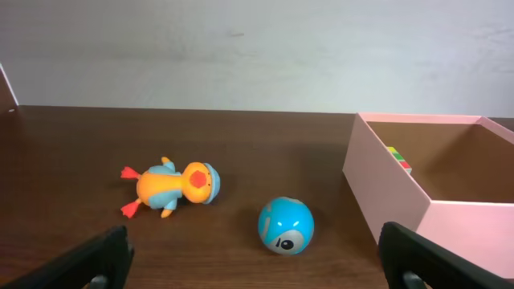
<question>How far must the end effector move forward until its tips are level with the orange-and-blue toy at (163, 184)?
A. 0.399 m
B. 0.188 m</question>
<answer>B</answer>
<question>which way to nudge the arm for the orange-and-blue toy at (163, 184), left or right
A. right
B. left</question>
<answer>B</answer>
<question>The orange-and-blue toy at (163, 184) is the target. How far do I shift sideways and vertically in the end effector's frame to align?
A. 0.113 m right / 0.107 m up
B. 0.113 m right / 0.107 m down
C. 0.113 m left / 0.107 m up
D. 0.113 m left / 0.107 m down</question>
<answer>D</answer>
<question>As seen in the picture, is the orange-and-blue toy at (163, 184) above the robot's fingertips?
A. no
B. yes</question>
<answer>B</answer>
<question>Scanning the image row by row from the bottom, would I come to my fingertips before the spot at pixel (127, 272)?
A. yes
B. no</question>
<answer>B</answer>
